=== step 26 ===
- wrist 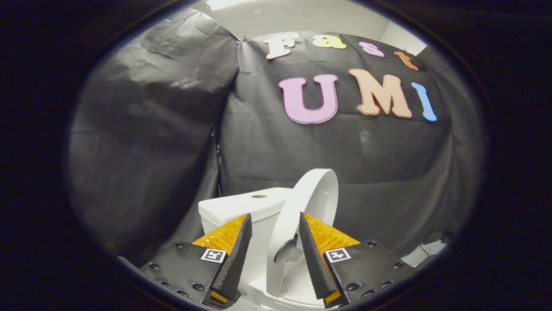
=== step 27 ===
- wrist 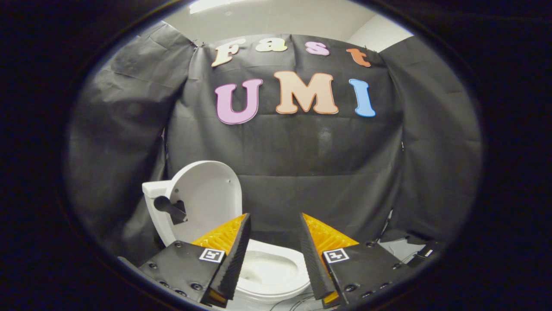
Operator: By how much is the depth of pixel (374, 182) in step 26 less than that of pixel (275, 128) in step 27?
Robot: 0.168m
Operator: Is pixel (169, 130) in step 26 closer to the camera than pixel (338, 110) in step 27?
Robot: yes
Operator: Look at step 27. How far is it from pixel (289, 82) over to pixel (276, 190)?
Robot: 0.695m
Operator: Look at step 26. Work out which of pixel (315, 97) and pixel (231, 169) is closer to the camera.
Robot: pixel (315, 97)
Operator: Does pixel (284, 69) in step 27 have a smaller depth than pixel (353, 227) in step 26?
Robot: no
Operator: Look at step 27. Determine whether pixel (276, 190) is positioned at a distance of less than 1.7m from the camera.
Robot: yes
